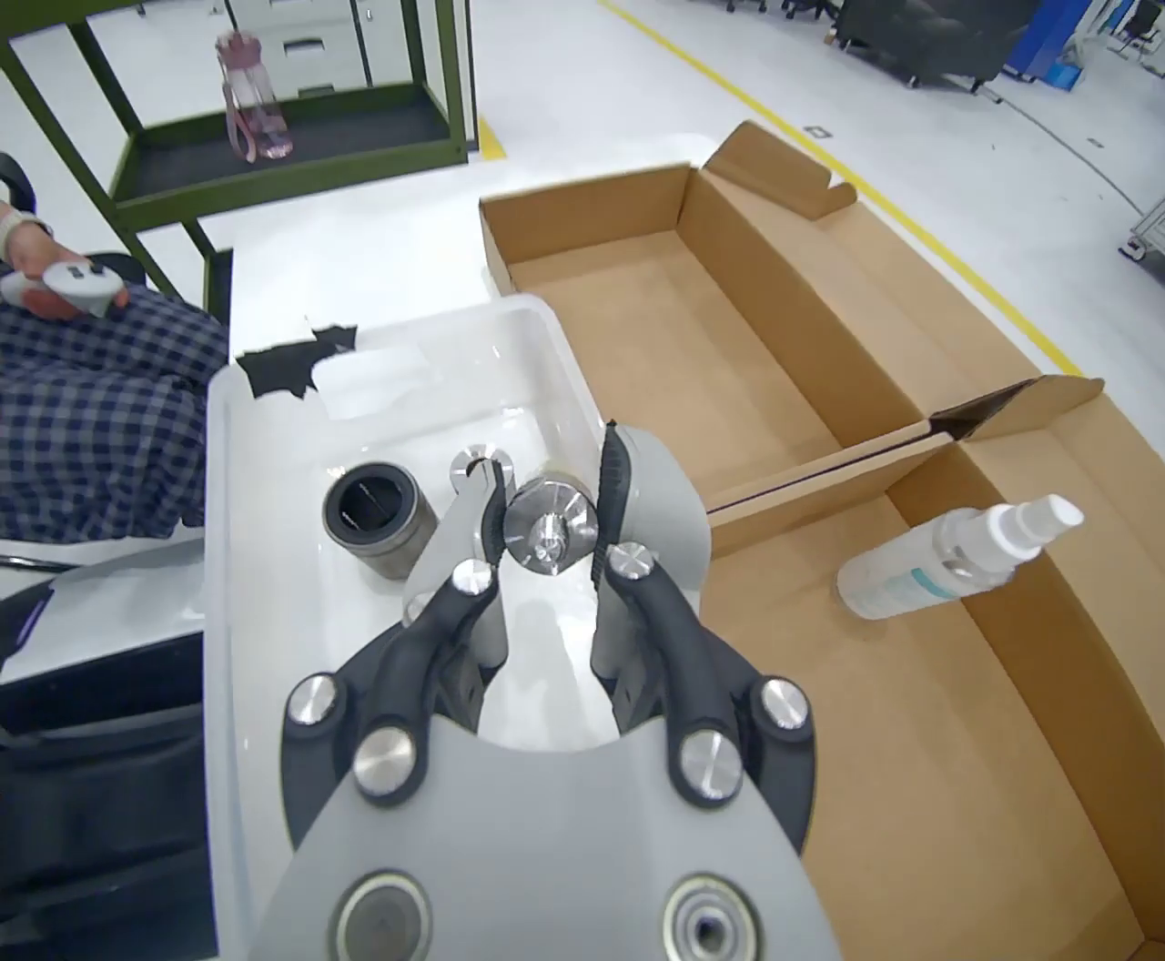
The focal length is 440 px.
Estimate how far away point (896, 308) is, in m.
0.411
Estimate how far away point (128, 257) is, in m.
0.660
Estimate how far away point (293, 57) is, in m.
1.437
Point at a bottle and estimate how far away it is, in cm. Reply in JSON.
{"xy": [965, 551], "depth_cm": 18.7}
